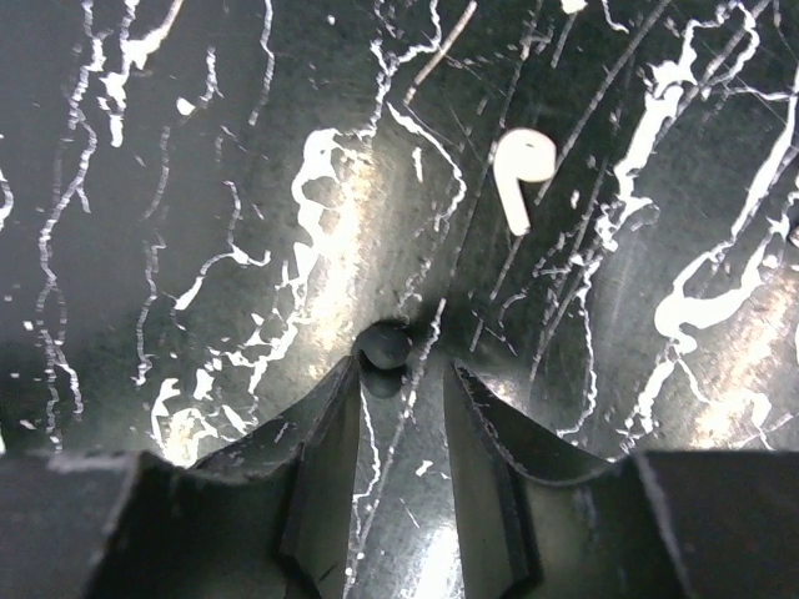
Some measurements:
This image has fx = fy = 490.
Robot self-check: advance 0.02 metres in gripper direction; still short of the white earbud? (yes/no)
yes
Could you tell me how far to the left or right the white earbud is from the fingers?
right by 0.038 metres
